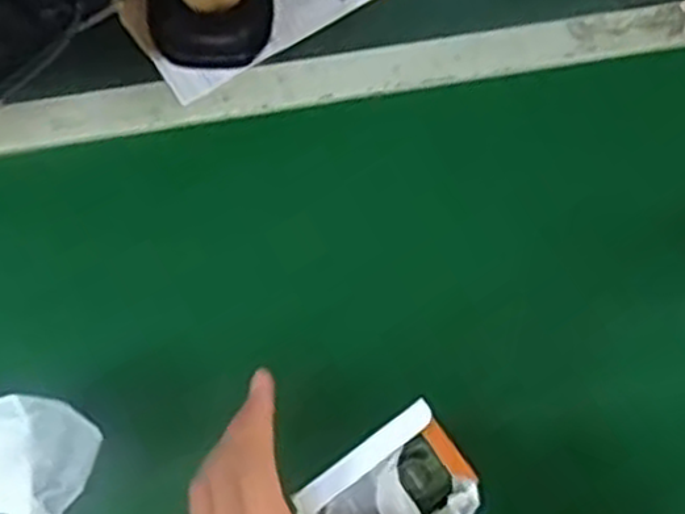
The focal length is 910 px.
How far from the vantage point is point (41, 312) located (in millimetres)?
904

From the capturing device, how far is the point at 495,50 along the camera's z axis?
2.557 ft

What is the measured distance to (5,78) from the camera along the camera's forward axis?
66.6cm

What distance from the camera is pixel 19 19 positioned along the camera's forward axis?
68.2cm

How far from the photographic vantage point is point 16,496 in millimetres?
643

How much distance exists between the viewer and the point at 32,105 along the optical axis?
2.661 ft

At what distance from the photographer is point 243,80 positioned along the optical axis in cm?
80.1

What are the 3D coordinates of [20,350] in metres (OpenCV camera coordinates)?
(-0.295, 0.085, 0.905)

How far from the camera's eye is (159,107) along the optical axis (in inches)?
31.27

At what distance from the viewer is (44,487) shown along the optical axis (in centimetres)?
72.1
